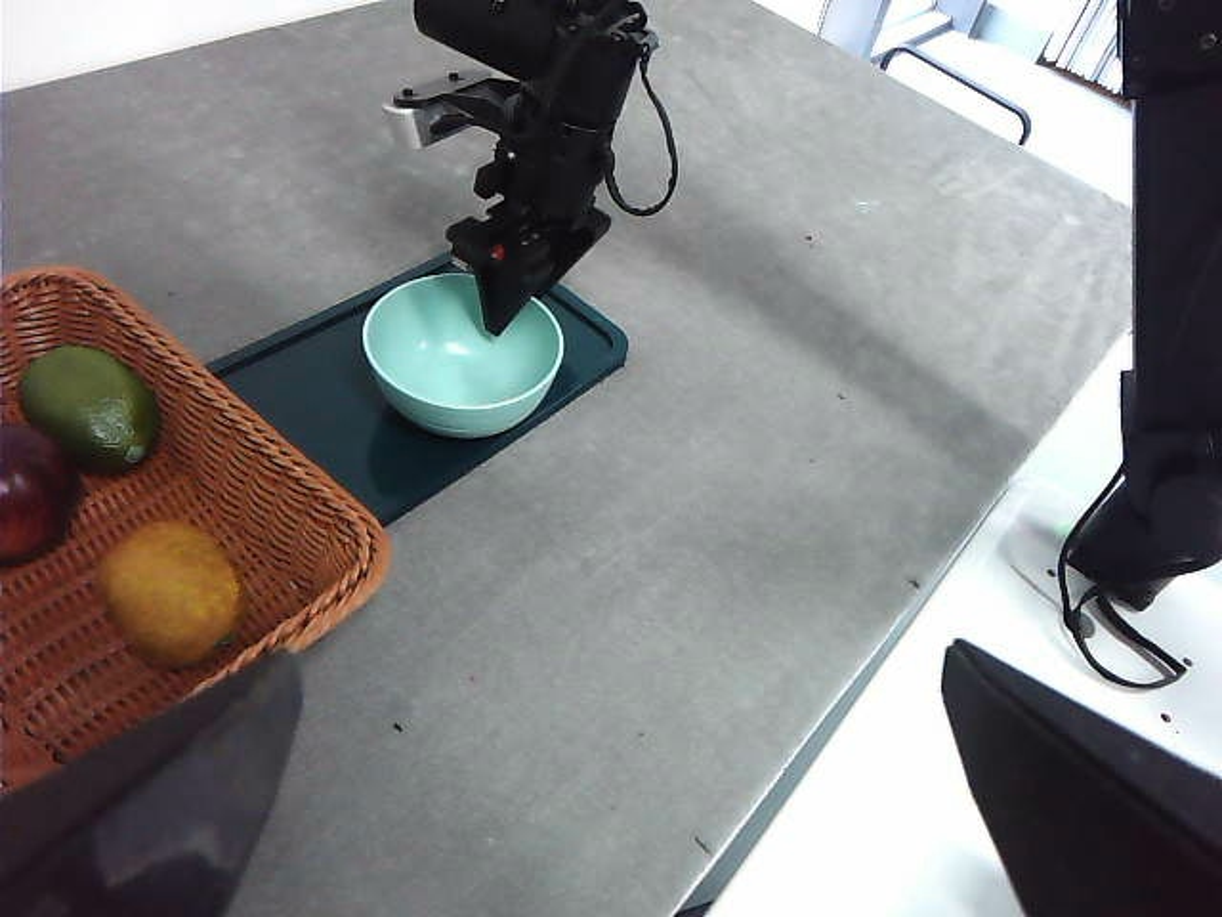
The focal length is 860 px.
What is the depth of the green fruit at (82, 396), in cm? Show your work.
Physical size ≈ 7.6 cm
Opposite edges: (38, 356), (147, 456)
Size in the image = √((147 − 38)² + (456 − 356)²) = 148 px
Distance from the camera = focal length × physical size ÷ size in the image = 860 × 7.6 ÷ 148 = 44.2 cm
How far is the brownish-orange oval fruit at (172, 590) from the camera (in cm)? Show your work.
Physical size ≈ 6.6 cm
Opposite edges: (129, 535), (216, 647)
Size in the image = √((216 − 129)² + (647 − 535)²) = 142 px
Distance from the camera = focal length × physical size ÷ size in the image = 860 × 6.6 ÷ 142 = 40.0 cm
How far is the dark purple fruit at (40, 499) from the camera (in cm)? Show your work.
Physical size ≈ 5.9 cm
Opposite edges: (40, 432), (40, 553)
Size in the image = 553 − 432 = 121 px
Distance from the camera = focal length × physical size ÷ size in the image = 860 × 5.9 ÷ 121 = 41.9 cm
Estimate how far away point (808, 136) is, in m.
0.893
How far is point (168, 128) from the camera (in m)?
0.707
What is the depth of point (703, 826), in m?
0.425
